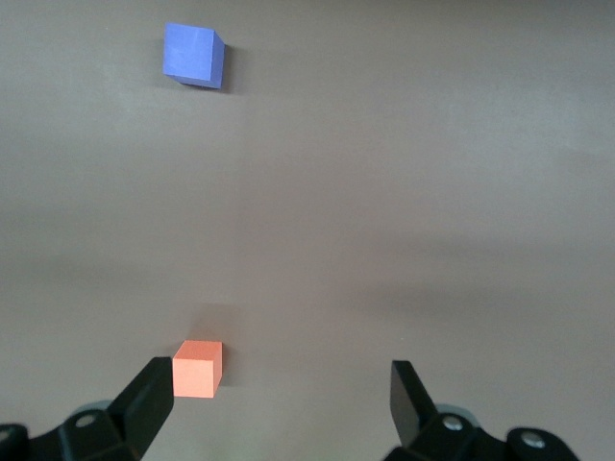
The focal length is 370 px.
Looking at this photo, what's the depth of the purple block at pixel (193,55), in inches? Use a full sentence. From where the picture was taken, the purple block at pixel (193,55) is about 18.0 inches away.
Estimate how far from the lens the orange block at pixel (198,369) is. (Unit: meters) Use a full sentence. The orange block at pixel (198,369) appears at a camera distance of 0.545 meters.
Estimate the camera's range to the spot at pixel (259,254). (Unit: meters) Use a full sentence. The spot at pixel (259,254) lies at roughly 0.570 meters from the camera.
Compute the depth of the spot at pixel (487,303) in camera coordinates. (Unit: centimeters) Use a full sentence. From the viewpoint of this photo, the spot at pixel (487,303) is 59.1 centimeters away.
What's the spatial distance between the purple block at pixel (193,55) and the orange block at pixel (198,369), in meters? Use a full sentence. The segment joining the purple block at pixel (193,55) and the orange block at pixel (198,369) has a length of 0.431 meters.
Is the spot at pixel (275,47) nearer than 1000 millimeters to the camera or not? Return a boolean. True
